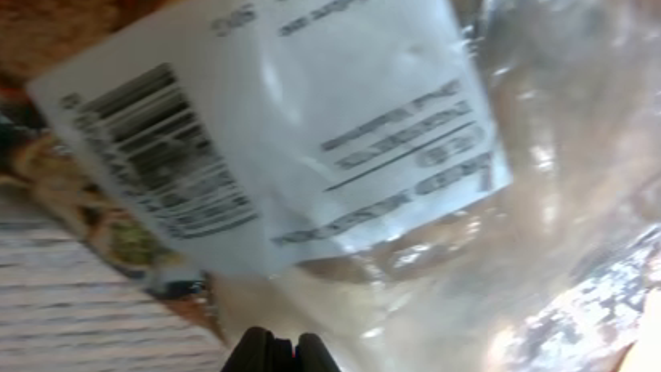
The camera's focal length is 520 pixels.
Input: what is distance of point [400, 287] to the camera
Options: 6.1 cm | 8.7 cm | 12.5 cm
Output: 12.5 cm
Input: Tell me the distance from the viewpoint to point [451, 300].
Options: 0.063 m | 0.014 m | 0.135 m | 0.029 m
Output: 0.135 m
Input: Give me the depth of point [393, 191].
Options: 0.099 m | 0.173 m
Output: 0.099 m
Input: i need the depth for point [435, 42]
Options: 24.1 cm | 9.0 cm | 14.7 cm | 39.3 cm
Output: 9.0 cm
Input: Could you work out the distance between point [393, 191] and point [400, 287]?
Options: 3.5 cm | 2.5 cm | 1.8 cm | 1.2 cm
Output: 3.5 cm
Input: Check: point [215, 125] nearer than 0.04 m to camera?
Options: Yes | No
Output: No
